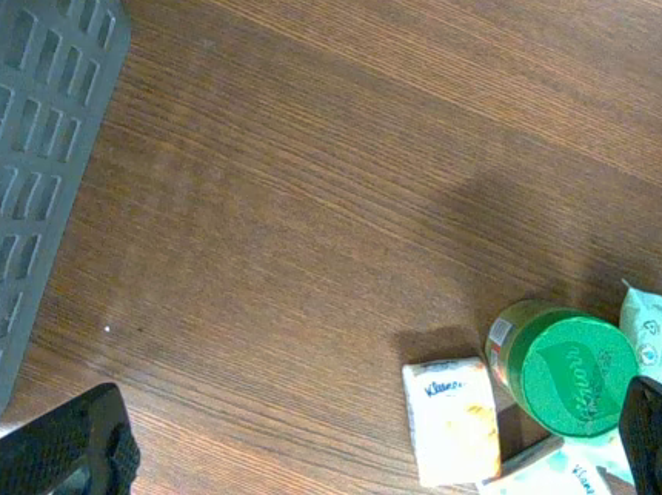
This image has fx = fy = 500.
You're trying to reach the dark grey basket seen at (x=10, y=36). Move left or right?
Left
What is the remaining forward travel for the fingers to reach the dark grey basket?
0.17 metres
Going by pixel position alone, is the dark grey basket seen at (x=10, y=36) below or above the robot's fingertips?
Above
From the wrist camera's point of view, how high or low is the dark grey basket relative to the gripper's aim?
Up by 0.05 metres
